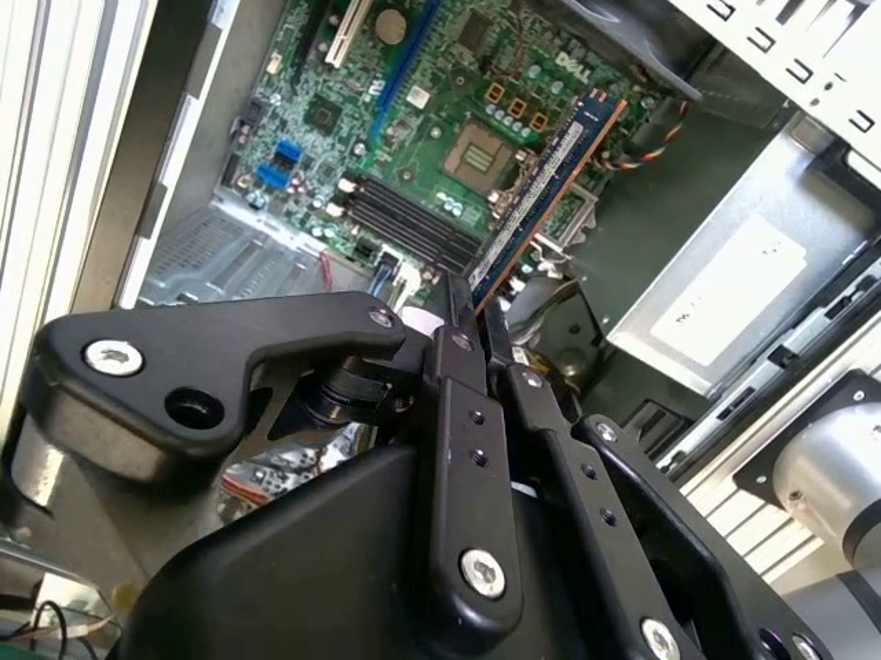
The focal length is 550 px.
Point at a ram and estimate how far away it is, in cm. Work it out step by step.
Pixel: (544, 180)
Edge pixels: (471, 286), (608, 93)
Apparent size = √((608 - 471)² + (286 - 93)²) = 237 px
Real size ≈ 5.9 cm
Distance = focal length · real size / apparent size = 550 · 5.9 / 237 = 13.7 cm
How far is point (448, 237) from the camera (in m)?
0.42
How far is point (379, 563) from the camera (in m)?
0.07
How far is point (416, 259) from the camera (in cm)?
43.2
